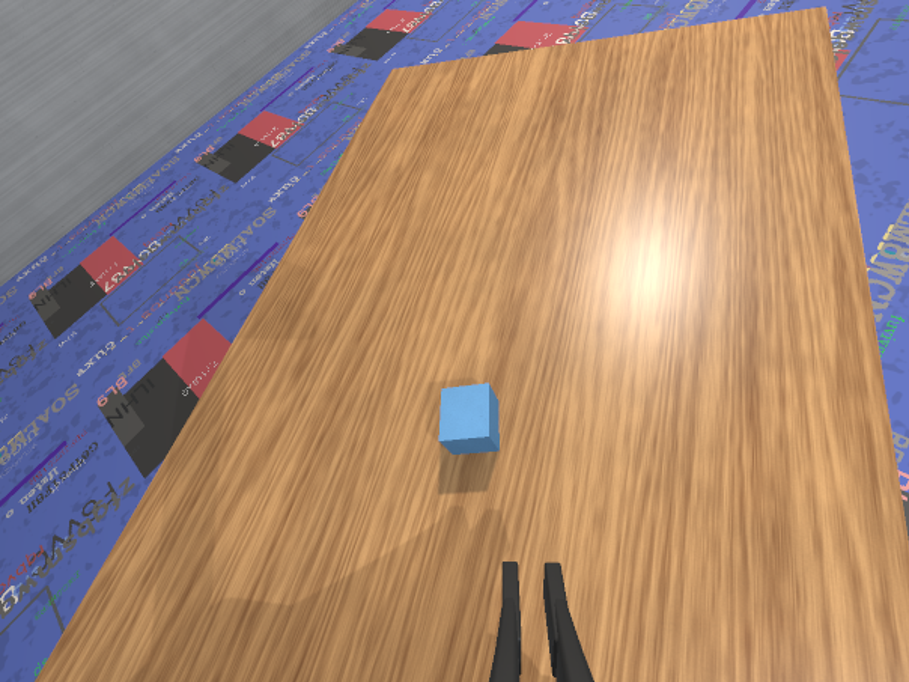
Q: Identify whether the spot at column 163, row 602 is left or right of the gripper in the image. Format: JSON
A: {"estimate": "left"}
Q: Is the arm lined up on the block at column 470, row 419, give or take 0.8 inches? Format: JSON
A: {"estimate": false}
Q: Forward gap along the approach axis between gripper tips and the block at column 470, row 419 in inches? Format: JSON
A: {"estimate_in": 2.9}
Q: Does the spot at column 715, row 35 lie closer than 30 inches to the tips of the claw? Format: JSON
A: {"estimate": true}
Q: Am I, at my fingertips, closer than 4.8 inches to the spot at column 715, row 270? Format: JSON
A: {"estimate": false}
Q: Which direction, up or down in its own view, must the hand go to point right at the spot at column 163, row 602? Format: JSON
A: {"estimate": "down"}
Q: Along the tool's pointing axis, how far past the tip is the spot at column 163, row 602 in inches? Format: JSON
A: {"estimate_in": 2.0}
